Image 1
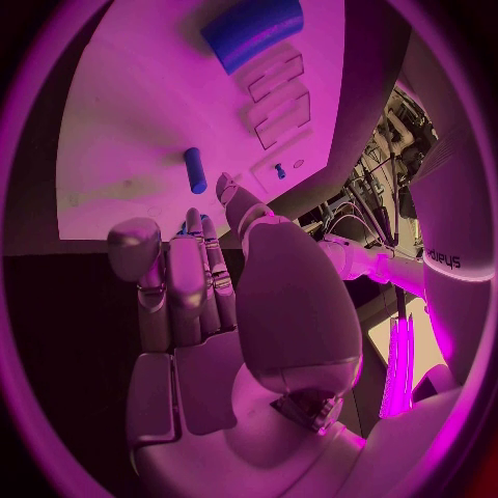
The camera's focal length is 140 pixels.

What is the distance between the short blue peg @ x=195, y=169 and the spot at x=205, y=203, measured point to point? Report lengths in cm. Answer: 12.3
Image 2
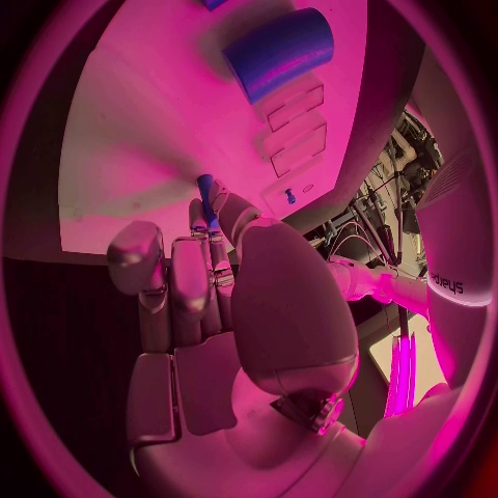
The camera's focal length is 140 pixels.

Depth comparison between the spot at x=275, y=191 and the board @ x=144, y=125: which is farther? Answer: spot at x=275, y=191
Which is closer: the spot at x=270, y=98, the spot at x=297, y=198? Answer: spot at x=270, y=98
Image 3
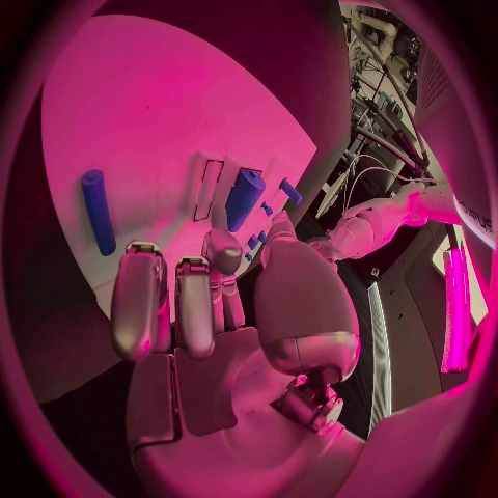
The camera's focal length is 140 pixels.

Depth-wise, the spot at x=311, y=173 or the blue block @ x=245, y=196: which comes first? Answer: blue block @ x=245, y=196
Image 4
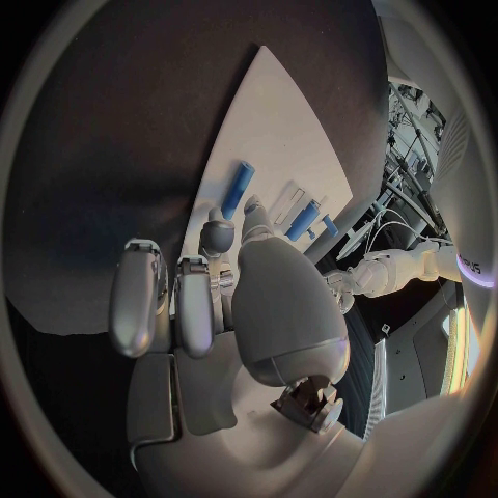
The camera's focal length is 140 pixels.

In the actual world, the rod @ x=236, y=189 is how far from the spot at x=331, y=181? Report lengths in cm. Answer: 19.2
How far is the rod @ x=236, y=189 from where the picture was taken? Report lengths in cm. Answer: 12.2
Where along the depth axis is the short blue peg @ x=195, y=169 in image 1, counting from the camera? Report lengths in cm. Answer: 11.7
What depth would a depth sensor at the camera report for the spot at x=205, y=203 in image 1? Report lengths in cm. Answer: 23.7
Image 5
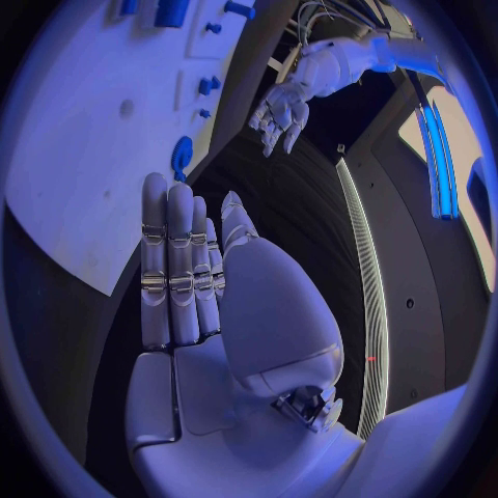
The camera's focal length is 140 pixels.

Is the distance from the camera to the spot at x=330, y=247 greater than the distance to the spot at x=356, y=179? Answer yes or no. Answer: No
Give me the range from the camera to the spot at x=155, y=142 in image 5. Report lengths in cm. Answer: 15.5
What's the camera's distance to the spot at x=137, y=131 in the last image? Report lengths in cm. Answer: 11.1
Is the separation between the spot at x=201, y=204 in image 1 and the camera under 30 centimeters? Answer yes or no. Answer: Yes
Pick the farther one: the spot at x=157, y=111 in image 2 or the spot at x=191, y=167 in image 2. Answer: spot at x=191, y=167 in image 2
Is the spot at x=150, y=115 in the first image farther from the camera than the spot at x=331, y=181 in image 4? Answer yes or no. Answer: No
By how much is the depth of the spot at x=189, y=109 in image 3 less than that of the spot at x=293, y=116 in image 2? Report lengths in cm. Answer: 2.4
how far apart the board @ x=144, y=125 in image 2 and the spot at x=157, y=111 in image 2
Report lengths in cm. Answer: 1.2
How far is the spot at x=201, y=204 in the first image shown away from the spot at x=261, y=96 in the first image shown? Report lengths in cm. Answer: 17.1
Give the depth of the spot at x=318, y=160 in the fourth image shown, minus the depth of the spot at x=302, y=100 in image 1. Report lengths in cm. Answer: 5.6
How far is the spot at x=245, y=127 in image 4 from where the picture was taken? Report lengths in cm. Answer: 9.8
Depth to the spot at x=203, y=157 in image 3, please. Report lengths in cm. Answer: 10.0
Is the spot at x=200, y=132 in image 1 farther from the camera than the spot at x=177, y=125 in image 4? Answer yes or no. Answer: Yes
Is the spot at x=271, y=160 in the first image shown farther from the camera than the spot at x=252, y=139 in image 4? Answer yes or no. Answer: Yes
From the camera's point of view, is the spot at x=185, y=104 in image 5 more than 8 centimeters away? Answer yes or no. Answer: Yes
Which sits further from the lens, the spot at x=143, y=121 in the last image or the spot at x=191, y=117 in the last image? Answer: spot at x=191, y=117 in the last image
